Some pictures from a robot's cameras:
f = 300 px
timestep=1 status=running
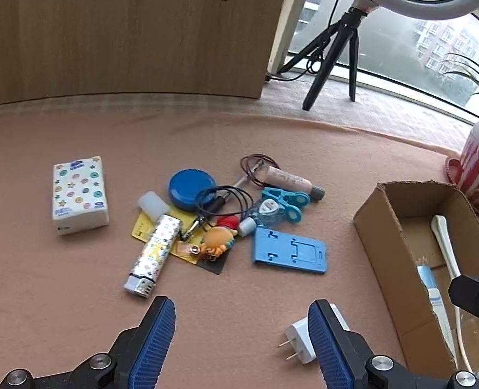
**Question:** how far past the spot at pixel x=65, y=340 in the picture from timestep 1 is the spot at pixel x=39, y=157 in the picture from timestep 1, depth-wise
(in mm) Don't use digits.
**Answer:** one hundred seventeen millimetres

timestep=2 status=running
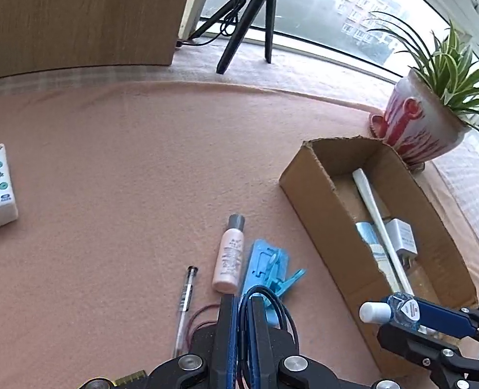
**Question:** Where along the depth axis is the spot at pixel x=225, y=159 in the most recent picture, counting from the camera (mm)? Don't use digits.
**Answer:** three hundred forty-nine millimetres

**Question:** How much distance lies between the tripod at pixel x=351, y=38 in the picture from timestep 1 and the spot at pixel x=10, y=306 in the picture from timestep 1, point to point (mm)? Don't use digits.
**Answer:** six hundred seven millimetres

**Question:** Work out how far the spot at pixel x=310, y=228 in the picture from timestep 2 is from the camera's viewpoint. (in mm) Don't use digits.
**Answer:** three hundred twenty millimetres

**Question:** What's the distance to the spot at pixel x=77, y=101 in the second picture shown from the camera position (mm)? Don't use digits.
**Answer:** three hundred twenty millimetres

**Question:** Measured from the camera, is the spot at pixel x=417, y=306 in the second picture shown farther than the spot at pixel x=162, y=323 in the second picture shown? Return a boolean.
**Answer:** false

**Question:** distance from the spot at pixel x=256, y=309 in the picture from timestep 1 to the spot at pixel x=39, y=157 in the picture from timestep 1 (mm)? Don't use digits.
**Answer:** three hundred sixteen millimetres

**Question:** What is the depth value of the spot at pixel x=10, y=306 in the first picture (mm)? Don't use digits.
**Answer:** two hundred two millimetres

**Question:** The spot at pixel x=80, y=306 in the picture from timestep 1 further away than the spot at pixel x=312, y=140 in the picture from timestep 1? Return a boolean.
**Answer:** false

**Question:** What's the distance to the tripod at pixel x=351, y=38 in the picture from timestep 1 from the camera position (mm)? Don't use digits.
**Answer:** four hundred fifty millimetres

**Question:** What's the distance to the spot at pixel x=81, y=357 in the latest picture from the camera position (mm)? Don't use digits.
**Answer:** one hundred seventy-three millimetres

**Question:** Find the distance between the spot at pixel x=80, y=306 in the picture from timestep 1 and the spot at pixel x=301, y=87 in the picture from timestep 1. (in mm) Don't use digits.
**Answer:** five hundred twenty millimetres

